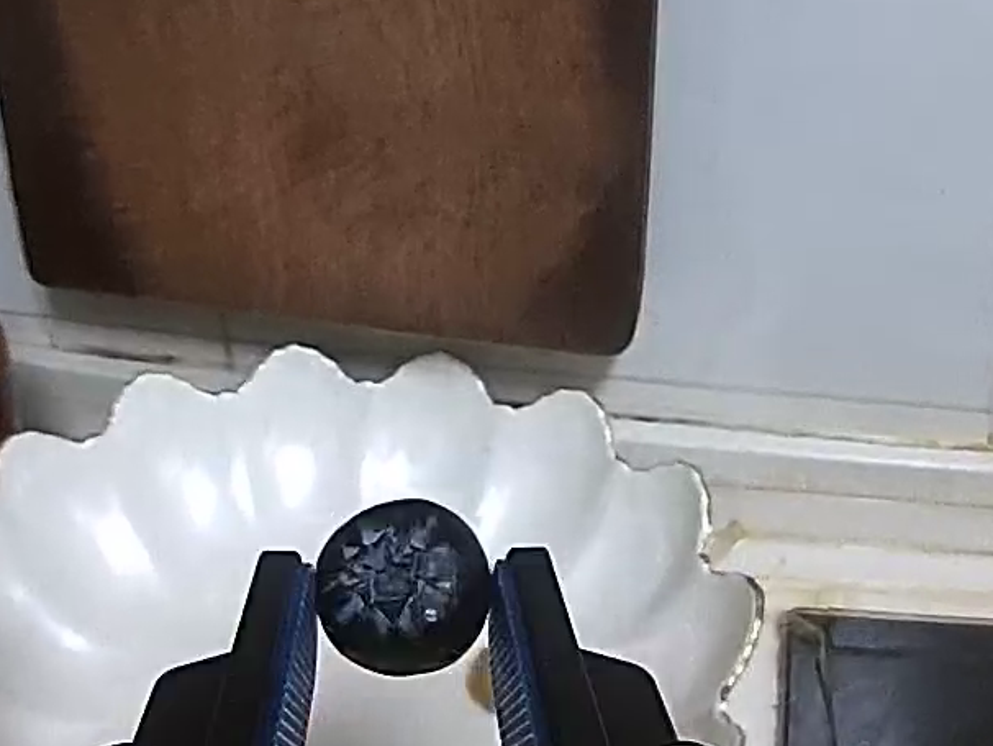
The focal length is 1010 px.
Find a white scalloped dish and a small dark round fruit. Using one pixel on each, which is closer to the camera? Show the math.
White scalloped dish: at (108, 558), depth ≈ 38.4 cm
Small dark round fruit: at (400, 581), depth ≈ 12.0 cm
Depths: 12.0 < 38.4
Closer to the camera: small dark round fruit
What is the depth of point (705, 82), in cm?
34.6
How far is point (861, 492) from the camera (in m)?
0.387
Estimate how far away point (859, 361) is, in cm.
37.7
